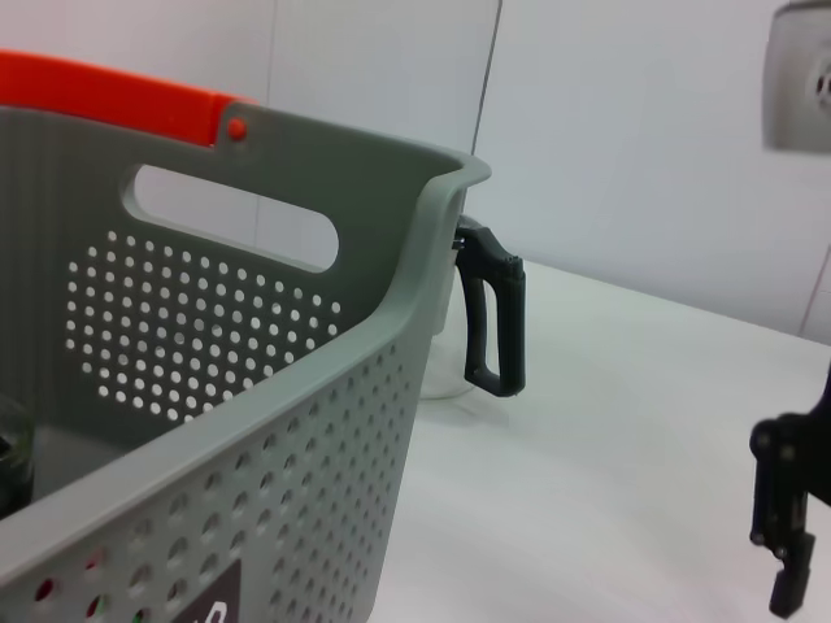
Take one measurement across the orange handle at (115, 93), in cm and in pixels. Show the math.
True span: about 2.4 cm
Endpoints: (109, 123), (120, 71)
Apparent span = sqrt((120 - 109)^2 + (123 - 71)^2) = 53 px
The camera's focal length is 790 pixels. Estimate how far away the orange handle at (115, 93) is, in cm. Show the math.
Distance from the camera = focal length * true span / apparent span = 790 * 2.4 / 53 = 35.8 cm
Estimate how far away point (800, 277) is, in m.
0.807
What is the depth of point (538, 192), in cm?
88.3
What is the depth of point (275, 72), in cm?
61.7
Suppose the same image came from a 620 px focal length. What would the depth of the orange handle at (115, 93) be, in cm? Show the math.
Distance from the camera = focal length * true span / apparent span = 620 * 2.4 / 53 = 28.1 cm
